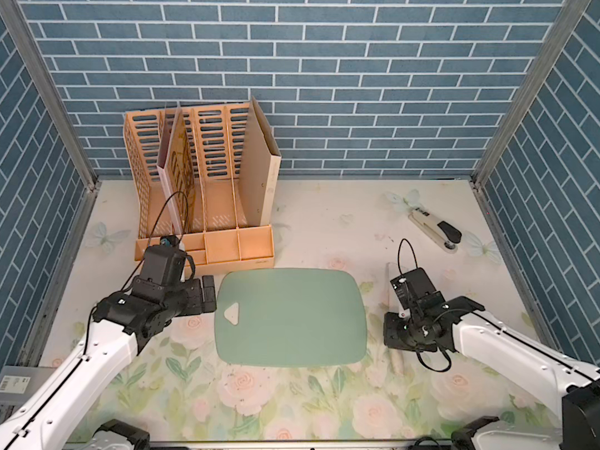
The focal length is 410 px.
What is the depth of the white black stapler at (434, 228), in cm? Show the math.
Edges: (410, 212), (458, 245)
Physical size ~ 14.9 cm
Apparent size = sqrt((458 - 410)**2 + (245 - 212)**2) = 58 px
Depth = focal length * physical size / apparent size = 410 * 14.9 / 58 = 105.3 cm
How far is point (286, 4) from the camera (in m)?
0.880
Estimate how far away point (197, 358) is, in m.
0.887
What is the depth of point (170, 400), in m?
0.834
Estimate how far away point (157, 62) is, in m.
0.985
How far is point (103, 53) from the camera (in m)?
0.967
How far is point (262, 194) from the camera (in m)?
0.933
